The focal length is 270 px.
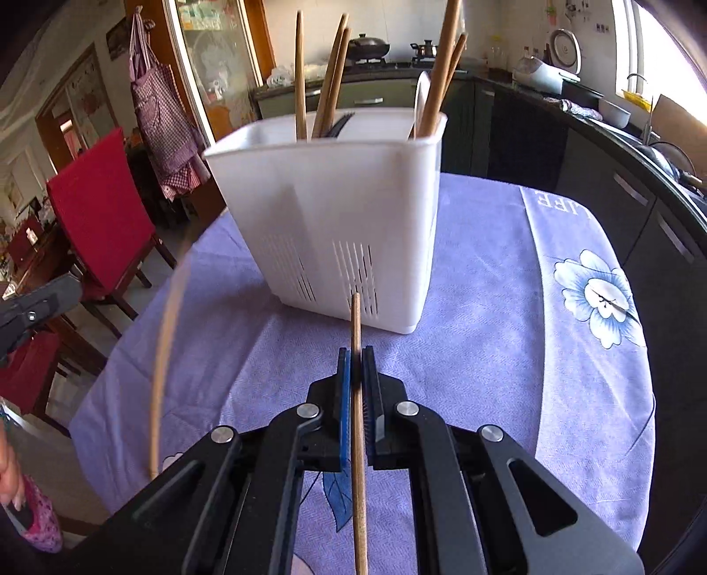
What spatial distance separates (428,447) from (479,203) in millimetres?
336

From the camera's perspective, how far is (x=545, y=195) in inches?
12.61

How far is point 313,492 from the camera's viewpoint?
5.62 inches

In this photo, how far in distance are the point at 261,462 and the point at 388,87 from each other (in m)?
1.53

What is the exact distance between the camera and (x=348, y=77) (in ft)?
3.68

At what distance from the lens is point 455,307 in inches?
8.77

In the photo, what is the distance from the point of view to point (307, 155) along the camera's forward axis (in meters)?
0.11

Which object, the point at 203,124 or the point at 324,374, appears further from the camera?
the point at 203,124

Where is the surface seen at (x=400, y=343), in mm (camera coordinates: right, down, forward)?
(38, 40, 209)

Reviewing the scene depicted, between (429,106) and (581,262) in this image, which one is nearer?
(429,106)

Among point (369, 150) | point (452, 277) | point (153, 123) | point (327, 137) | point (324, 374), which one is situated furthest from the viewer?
point (153, 123)

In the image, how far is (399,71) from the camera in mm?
1084

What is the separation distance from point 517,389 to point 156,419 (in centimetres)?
30.7

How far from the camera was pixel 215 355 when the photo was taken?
22.3 centimetres

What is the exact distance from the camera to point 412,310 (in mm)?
177

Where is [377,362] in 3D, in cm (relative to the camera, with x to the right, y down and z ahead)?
(1.9, 5.3, 20.1)

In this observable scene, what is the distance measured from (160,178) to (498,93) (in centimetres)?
164.0
